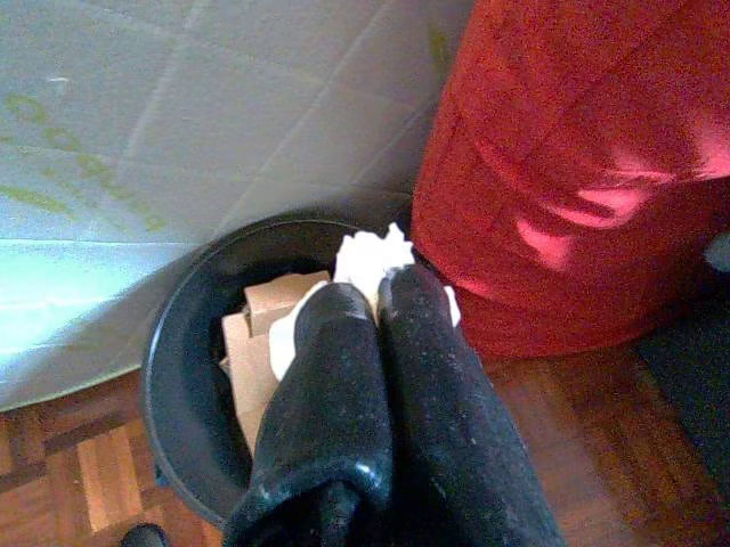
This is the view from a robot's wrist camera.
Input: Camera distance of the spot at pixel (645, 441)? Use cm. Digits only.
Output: 66
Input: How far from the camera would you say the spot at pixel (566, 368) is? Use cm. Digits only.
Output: 68
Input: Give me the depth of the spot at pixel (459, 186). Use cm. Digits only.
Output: 31
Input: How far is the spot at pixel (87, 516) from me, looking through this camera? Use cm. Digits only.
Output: 68
